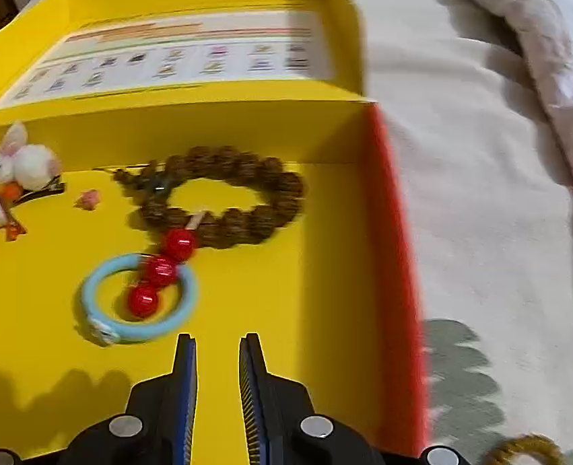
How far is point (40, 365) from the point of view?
200 millimetres

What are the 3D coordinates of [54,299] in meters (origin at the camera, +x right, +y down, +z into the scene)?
(-0.142, 0.041, 0.226)

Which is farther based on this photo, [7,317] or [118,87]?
[118,87]

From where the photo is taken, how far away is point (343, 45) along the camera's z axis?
0.315 metres

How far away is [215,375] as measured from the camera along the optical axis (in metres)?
0.199

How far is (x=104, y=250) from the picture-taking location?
0.248m

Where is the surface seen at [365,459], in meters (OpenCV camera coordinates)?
(0.017, 0.043, 0.070)

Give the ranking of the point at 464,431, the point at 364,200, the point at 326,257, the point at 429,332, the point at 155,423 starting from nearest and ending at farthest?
the point at 155,423 < the point at 464,431 < the point at 429,332 < the point at 326,257 < the point at 364,200

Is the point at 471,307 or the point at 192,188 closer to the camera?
the point at 471,307

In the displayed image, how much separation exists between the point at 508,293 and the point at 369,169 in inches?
4.70

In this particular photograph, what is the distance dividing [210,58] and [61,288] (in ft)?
0.672

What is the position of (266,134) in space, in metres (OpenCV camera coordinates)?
(-0.013, -0.066, 0.276)

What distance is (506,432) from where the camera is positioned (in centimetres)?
18.5

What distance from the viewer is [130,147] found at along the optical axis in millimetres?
283

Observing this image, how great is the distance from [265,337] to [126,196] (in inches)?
5.67

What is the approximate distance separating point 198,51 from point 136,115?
93mm

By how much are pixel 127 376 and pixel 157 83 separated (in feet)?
0.666

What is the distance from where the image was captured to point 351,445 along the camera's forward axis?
7.4cm

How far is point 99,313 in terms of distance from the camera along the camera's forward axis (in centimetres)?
19.8

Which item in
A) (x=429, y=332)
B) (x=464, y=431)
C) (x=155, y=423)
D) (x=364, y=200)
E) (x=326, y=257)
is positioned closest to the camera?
(x=155, y=423)

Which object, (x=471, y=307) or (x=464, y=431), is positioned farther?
(x=471, y=307)

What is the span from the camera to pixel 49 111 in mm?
265

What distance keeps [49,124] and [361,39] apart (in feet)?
0.746
